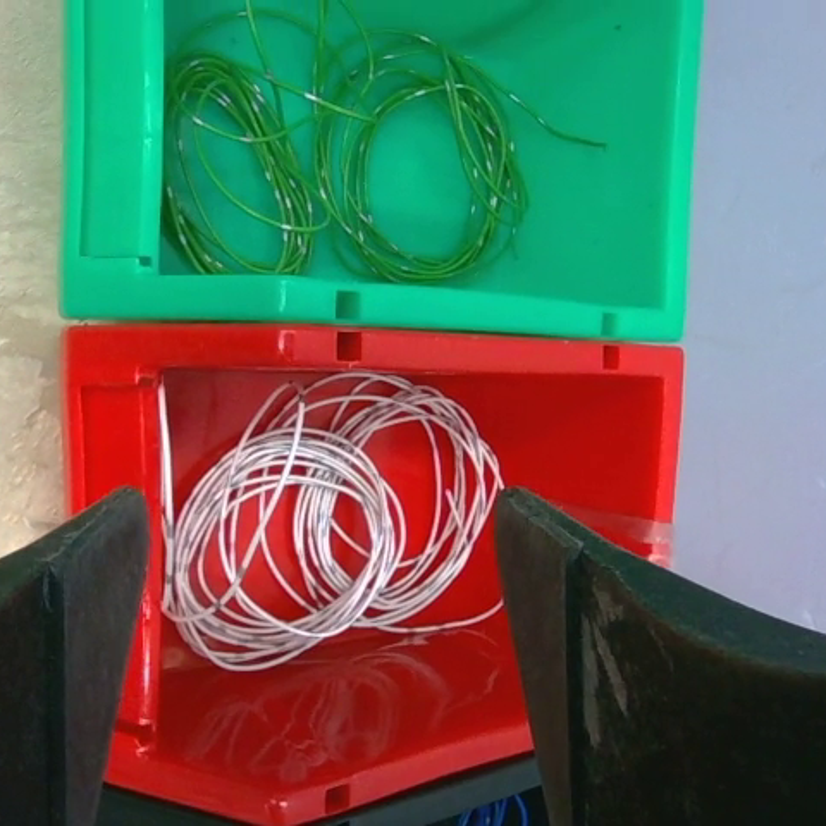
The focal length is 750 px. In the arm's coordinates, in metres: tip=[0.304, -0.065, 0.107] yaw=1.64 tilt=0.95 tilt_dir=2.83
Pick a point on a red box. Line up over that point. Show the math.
Red box: at (281, 744)
Where the gripper would land: (179, 462)
Gap right in the image ≈ 0.013 m
Gap up in the image ≈ -0.073 m
Image right, in the arm's axes = (cos(yaw), sin(yaw)) = (cos(1.64), sin(1.64)) = (-0.069, 0.998)
Image up, in the arm's axes = (-sin(yaw), cos(yaw)) = (-0.998, -0.069)
Move = gap right · image right + gap up · image up = 0.013 · (-0.069, 0.998) + (-0.073) · (-0.998, -0.069) = (0.072, 0.018) m
Target = tip + move = (0.304, -0.065) + (0.072, 0.018) = (0.376, -0.047) m
Length of the move = √(0.072² + 0.018²) = 0.074 m
Already lined up (within 0.02 m)? 0.074 ≥ 0.02, so no
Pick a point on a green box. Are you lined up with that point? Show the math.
Green box: at (596, 59)
Where the gripper would land: (179, 462)
Gap right in the image ≈ 0.125 m
Gap up in the image ≈ 0.133 m
Image right, in the arm's axes = (cos(yaw), sin(yaw)) = (cos(1.64), sin(1.64)) = (-0.069, 0.998)
Image up, in the arm's axes = (-sin(yaw), cos(yaw)) = (-0.998, -0.069)
Move = gap right · image right + gap up · image up = 0.125 · (-0.069, 0.998) + 0.133 · (-0.998, -0.069) = (-0.141, 0.116) m
Target = tip + move = (0.304, -0.065) + (-0.141, 0.116) = (0.163, 0.051) m
Length of the move = √((-0.141)² + 0.116²) = 0.183 m
Lined up (within 0.02 m)? 0.183 ≥ 0.02, so no
